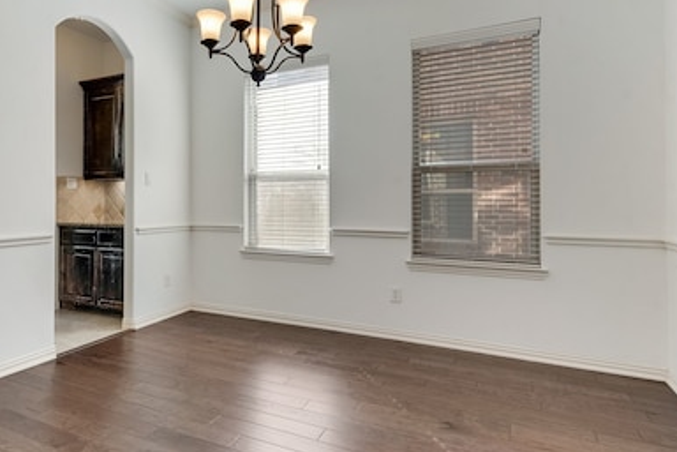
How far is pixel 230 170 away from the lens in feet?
14.4

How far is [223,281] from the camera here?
4469mm

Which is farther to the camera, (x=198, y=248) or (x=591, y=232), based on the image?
(x=198, y=248)

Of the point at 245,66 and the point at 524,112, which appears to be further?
the point at 245,66

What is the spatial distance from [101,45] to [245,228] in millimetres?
2953

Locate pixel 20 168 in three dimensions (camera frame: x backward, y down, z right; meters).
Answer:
(-2.71, -0.38, -2.15)

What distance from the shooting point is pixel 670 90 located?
10.6 ft

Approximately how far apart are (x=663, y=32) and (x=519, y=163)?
112 centimetres

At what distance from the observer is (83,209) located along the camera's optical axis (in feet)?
15.4

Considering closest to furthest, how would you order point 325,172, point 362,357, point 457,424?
point 457,424, point 362,357, point 325,172

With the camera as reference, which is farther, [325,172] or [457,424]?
[325,172]

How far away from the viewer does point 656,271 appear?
3392 mm

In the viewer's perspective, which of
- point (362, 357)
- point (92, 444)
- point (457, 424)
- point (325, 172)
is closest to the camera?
point (92, 444)

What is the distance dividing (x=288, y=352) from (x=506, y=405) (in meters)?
1.46

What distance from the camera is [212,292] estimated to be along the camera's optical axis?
4521 millimetres

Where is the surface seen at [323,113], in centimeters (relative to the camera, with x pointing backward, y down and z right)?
(-410, -101, -17)

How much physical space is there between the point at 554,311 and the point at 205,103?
11.4 feet

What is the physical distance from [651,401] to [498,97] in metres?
2.13

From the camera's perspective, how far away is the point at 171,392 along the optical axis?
260 centimetres

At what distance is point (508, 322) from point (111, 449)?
9.34 ft

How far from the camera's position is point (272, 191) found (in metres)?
4.33

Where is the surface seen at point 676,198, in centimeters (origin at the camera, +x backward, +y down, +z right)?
(-319, -18, 197)

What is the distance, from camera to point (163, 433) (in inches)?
84.4
